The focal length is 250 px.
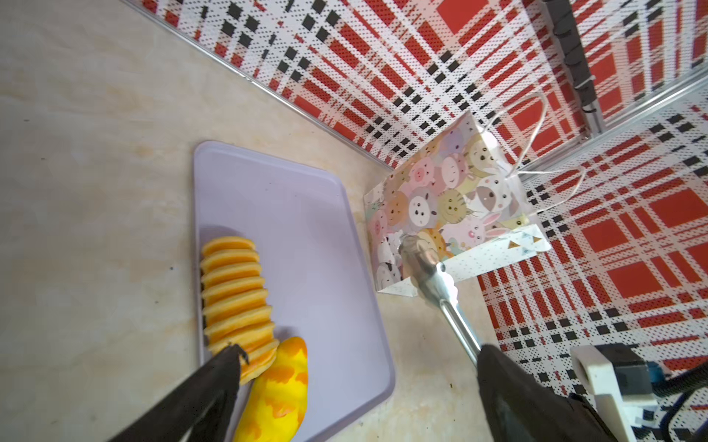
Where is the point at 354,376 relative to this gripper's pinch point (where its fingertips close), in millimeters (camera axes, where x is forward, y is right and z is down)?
(262, -6, 160)

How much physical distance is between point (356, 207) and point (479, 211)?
0.834 ft

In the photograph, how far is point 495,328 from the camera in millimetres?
784

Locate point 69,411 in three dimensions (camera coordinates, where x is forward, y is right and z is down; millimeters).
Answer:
(187, -218, 136)

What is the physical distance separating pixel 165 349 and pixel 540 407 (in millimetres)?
298

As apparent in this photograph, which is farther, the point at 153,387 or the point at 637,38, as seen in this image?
the point at 637,38

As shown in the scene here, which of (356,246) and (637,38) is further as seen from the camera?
(637,38)

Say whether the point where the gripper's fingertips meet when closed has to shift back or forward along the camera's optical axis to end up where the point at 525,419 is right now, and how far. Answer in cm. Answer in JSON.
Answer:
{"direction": "back", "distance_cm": 2.7}

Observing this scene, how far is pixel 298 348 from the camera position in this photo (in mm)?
287

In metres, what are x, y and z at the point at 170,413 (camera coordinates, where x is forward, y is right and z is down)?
(0.066, -0.051, 0.048)

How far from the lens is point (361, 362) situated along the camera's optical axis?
1.231 ft

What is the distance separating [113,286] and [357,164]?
0.482 m

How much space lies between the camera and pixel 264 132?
1.476 ft

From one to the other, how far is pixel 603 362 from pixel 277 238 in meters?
0.383

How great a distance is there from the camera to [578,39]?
475mm

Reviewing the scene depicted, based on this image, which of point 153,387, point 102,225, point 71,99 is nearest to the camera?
point 153,387

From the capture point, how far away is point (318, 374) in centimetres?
32.3

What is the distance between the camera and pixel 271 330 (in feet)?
0.894

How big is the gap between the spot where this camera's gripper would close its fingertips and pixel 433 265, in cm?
17.3

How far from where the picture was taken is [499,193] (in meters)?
0.339

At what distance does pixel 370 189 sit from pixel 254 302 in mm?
395

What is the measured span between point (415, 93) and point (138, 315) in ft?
2.037

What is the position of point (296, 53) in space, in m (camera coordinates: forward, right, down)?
(0.508, -0.128, -0.314)

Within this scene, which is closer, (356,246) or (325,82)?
(356,246)

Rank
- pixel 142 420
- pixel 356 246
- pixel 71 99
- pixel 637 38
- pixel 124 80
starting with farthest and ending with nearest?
pixel 637 38 → pixel 356 246 → pixel 124 80 → pixel 71 99 → pixel 142 420

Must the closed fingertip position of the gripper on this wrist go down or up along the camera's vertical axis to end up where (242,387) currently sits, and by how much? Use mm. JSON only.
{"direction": "down", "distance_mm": 116}

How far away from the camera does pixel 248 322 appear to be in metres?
0.258
